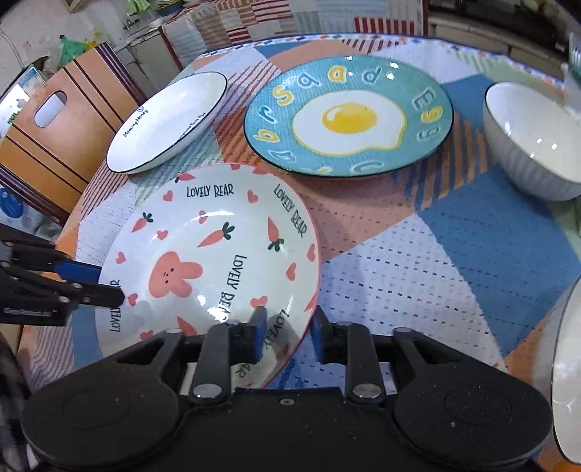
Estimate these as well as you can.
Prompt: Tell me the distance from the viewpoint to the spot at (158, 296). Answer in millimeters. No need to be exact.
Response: 206 mm

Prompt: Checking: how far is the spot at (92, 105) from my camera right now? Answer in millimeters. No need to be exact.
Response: 445 mm

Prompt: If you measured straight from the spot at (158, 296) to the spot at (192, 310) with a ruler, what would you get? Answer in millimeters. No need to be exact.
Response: 47 mm

